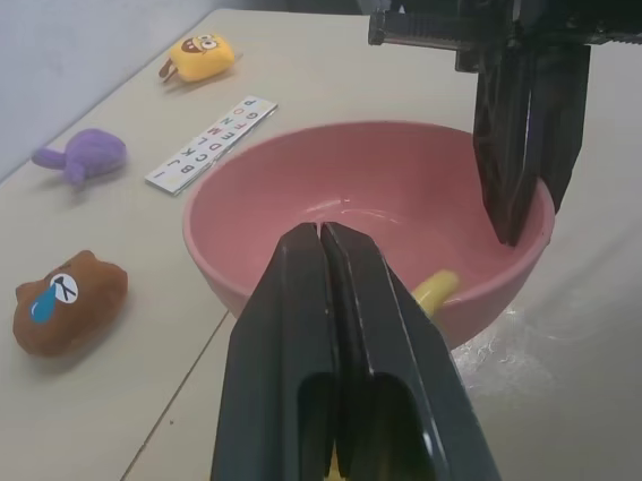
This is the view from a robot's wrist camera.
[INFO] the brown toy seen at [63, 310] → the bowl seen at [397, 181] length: 28.8 cm
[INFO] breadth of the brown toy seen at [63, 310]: 6.6 cm
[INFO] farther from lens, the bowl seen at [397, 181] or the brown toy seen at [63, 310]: The brown toy
